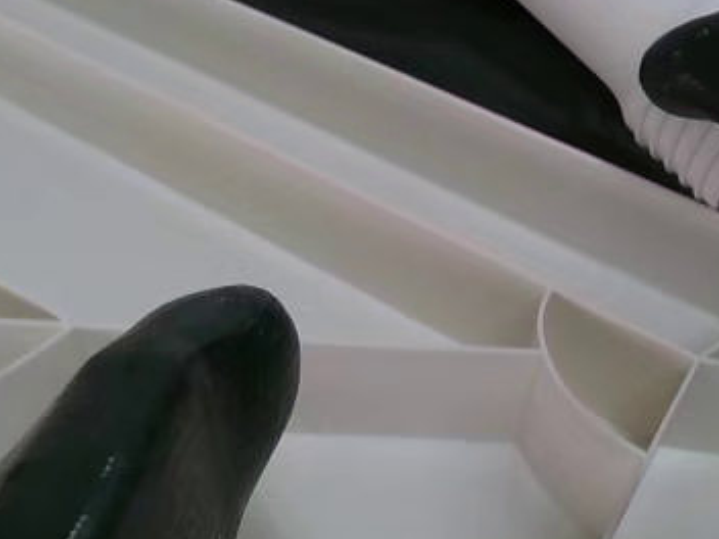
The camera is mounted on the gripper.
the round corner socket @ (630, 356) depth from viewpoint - 6.7 inches
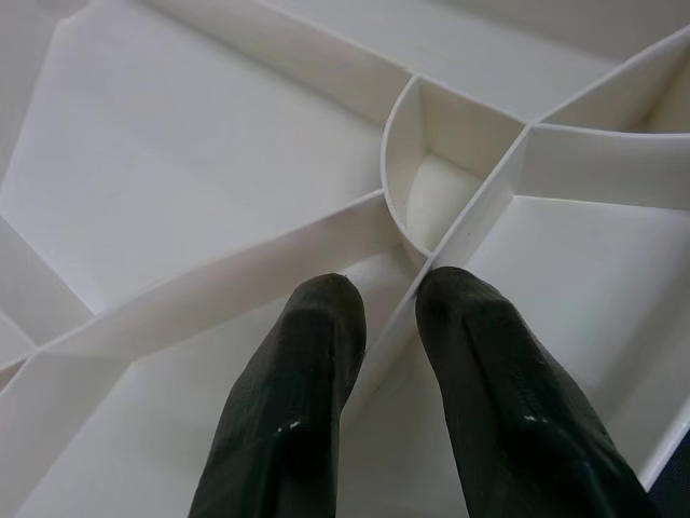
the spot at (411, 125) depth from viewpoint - 5.1 inches
